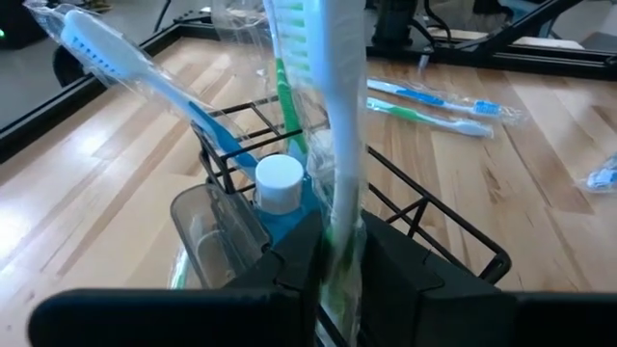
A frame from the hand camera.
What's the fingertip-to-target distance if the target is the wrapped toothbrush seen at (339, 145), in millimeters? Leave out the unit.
41
